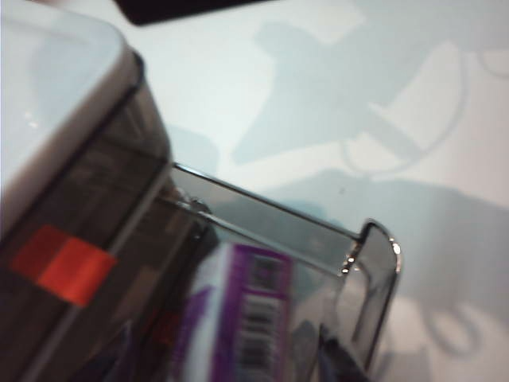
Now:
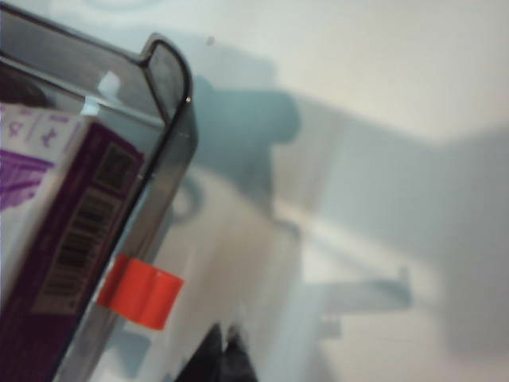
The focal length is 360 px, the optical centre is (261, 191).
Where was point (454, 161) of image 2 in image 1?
out of view
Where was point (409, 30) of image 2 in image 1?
out of view
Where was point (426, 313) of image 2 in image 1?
out of view
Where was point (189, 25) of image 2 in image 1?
[322, 181]
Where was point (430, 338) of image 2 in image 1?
out of view
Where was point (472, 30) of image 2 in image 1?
out of view
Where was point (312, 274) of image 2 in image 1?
out of view
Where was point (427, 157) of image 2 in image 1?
out of view
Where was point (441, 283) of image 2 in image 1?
out of view
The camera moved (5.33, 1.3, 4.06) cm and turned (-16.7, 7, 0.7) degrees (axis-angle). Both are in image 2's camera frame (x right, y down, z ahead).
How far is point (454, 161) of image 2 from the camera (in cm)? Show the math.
Match in image 1: out of view, so can't triangulate
Depth by eye ≈ 20.2 cm
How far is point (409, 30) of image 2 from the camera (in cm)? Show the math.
Match in image 1: out of view, so can't triangulate
Depth by eye ≈ 21.7 cm
